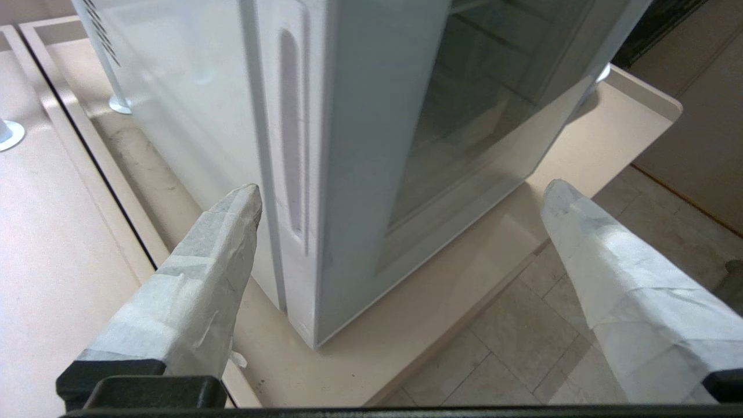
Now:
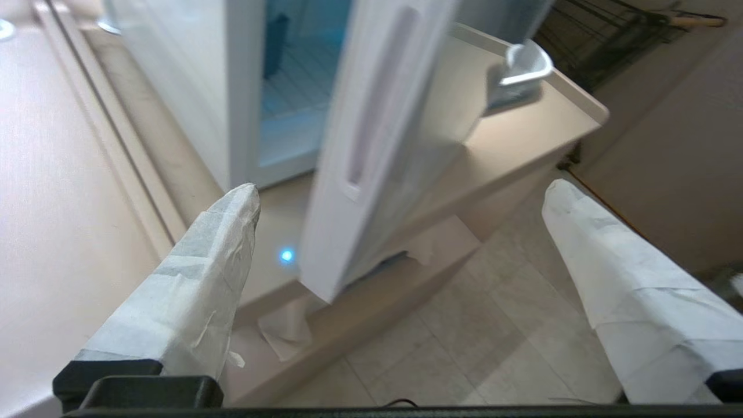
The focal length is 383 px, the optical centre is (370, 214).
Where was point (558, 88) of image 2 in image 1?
[618, 87]
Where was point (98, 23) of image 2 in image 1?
[110, 104]
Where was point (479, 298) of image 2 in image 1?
[534, 305]
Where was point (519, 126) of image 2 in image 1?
[583, 140]
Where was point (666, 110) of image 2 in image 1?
[722, 72]
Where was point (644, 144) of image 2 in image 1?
[698, 113]
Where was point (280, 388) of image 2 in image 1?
out of view
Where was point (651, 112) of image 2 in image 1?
[704, 77]
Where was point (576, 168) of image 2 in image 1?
hidden
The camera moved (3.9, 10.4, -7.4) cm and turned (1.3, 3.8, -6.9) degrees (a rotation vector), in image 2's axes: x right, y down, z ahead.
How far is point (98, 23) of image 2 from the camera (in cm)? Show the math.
Same point in image 1: (110, 104)
Lens distortion: small
With the camera's turn undone = (110, 104) rotated by (-1.3, -3.8, 6.9) degrees = (89, 75)
Disparity in y = 75 - 23 = 52 px
Pixels from centre = 75 - 214 = -139 px
Depth = (focal length * move down - pixels from centre * move ahead) / disparity = (383 * 10.4 - (-139) * (-7.4)) / 52 = (3983.2 - 1028.6) / 52 = 2954.6 / 52 = 56.8 cm
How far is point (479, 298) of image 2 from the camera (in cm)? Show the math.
Same point in image 1: (534, 305)
Lens distortion: small
With the camera's turn undone = (534, 305) rotated by (-1.3, -3.8, 6.9) degrees = (493, 329)
Disparity in y = 329 - 298 = 31 px
Pixels from centre = 329 - 214 = 115 px
Depth = (focal length * move down - pixels from centre * move ahead) / disparity = (383 * 10.4 - 115 * (-7.4)) / 31 = (3983.2 - (-851)) / 31 = 4834.2 / 31 = 155.9 cm
